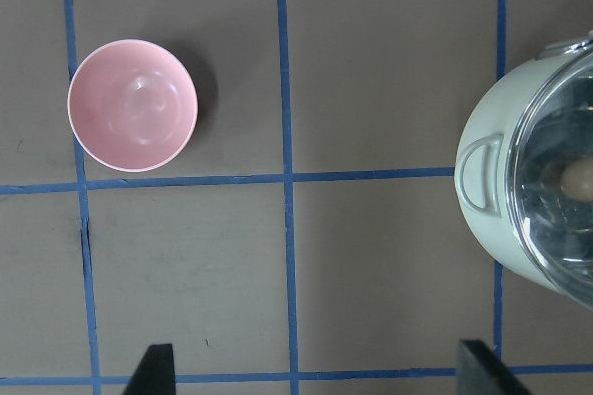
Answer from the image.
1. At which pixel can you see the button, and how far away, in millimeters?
There isn't a button in this view.
2. Robot self-check: advance 200 mm in gripper direction; still short of the pot seen at (487,186)?
yes
